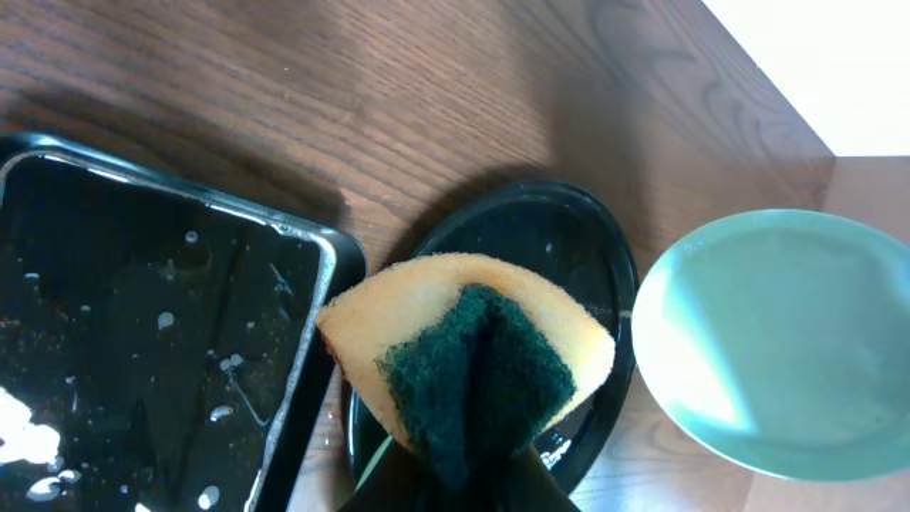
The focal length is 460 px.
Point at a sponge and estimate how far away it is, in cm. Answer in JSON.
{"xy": [472, 350], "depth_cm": 7.5}
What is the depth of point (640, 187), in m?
0.54
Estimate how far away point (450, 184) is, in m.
0.37
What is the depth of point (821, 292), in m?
0.31
